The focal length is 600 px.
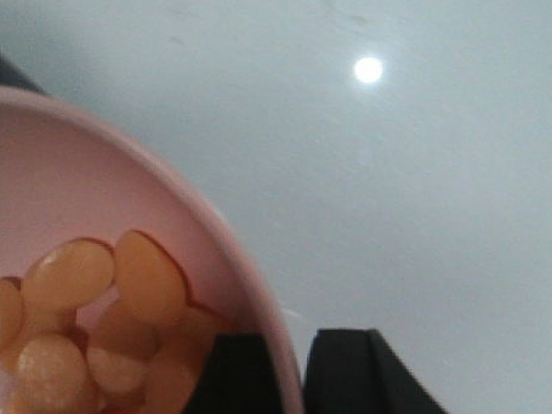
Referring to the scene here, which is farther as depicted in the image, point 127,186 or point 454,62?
point 454,62

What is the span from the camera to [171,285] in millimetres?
150

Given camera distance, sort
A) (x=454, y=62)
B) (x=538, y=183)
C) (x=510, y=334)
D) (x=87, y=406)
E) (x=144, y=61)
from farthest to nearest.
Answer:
(x=144, y=61) → (x=454, y=62) → (x=538, y=183) → (x=510, y=334) → (x=87, y=406)

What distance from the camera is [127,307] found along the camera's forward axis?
0.158 metres

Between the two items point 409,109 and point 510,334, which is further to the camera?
point 409,109

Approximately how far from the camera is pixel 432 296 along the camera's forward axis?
0.236m

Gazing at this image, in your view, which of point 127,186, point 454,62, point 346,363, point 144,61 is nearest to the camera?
point 346,363

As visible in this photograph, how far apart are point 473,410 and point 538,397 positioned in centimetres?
2.4

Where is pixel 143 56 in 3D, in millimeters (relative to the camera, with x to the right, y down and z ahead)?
(-65, -74, 297)

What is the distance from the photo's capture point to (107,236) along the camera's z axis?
0.154m

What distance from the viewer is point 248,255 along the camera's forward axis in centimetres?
25.3

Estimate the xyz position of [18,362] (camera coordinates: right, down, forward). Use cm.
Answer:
(-6.8, 4.1, 15.9)

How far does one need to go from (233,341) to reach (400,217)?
153 mm

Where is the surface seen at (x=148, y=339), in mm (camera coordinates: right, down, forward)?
(-34, 35, 158)

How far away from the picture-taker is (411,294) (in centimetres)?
23.7

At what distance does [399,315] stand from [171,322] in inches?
4.42

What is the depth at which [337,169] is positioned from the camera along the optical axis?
0.865 ft

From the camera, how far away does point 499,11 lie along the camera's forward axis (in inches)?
10.74

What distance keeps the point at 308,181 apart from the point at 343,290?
2.04 inches

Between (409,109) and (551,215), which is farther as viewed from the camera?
(409,109)

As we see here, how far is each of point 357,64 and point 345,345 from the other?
0.192m

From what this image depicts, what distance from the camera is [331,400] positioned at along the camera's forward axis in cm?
9.5

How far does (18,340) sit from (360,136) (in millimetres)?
164
